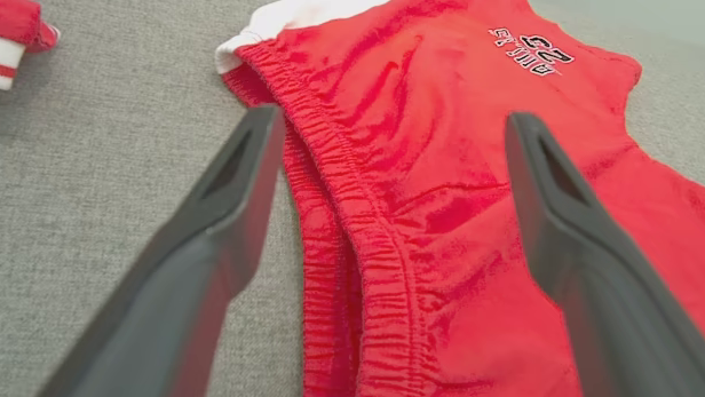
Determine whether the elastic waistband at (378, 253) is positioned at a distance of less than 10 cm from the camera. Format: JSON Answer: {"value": false}
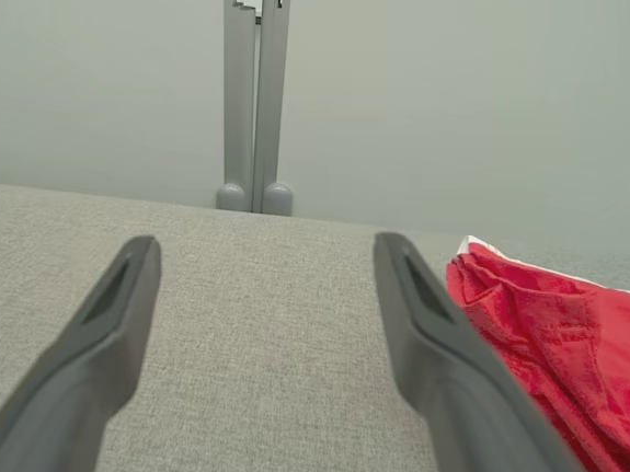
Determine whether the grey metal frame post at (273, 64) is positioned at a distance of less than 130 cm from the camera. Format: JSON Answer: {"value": true}
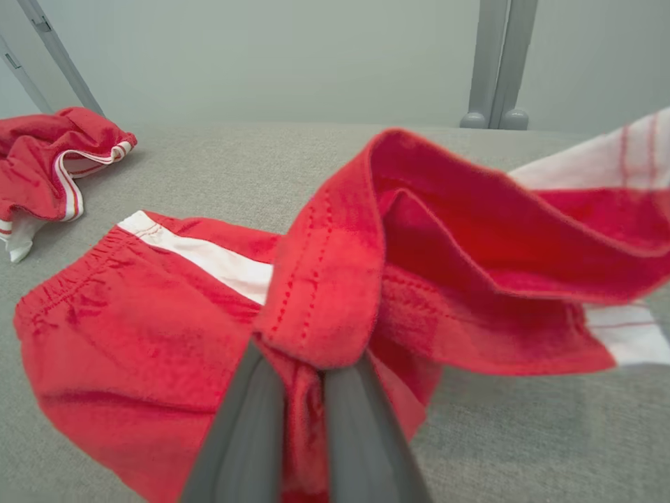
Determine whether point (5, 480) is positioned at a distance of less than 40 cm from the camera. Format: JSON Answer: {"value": true}
